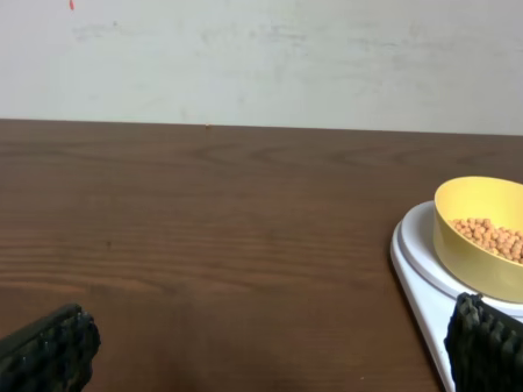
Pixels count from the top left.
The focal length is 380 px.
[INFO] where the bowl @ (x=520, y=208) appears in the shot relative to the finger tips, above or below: Above.
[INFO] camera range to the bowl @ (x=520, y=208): 335mm.
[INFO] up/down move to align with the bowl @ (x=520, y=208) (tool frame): Down: 89mm.
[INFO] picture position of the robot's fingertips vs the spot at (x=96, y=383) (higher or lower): Higher.
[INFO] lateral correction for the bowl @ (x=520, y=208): Right: 220mm.
